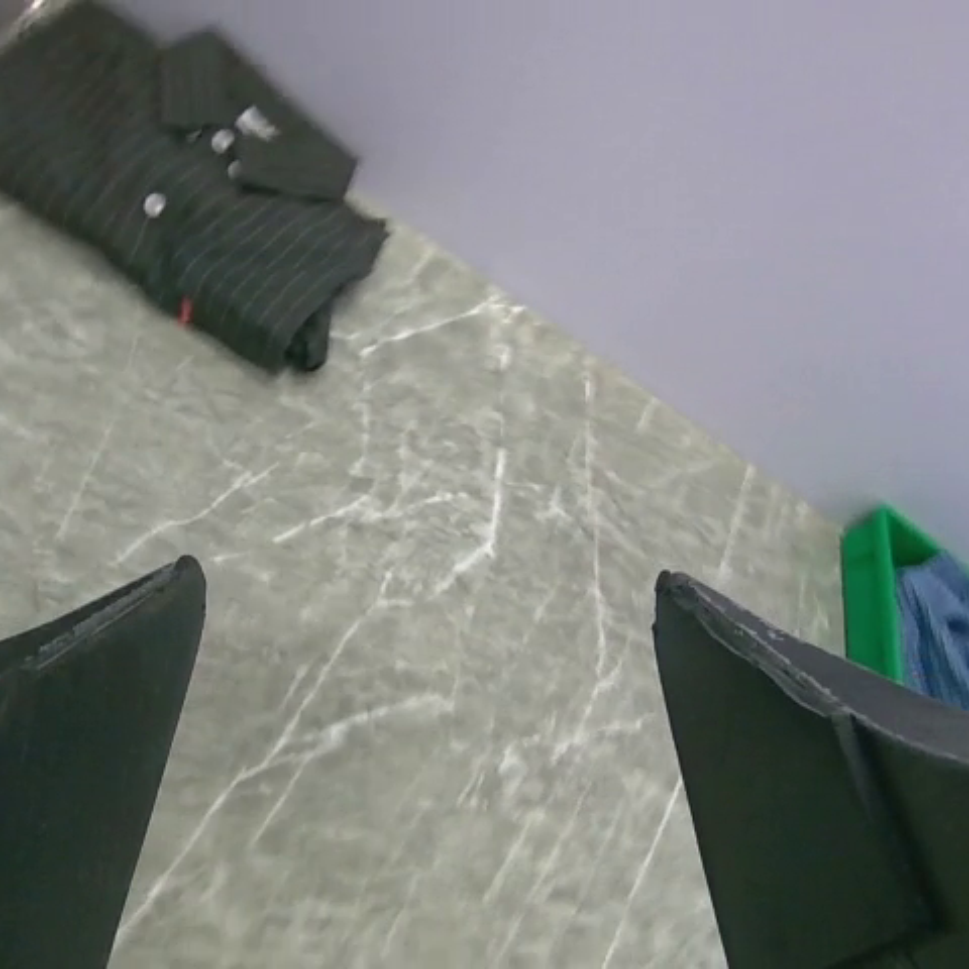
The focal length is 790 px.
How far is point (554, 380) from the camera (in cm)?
74.4
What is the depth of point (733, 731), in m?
0.107
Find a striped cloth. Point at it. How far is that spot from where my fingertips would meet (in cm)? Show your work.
Where the fingertips would meet: pixel (425, 583), depth ≈ 14.9 cm
Striped cloth: pixel (152, 152), depth ≈ 53.5 cm
Ahead = object depth - fingertip depth = 53.5 - 14.9 = 38.6 cm
Right of the fingertips ≈ -20.2 cm
Down from the fingertips ≈ -24.8 cm
Distance = √(ahead² + right² + down²) = √(38.6² + (-20.2)² + (-24.8)²) = 50.1 cm
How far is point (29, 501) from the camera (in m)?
0.448
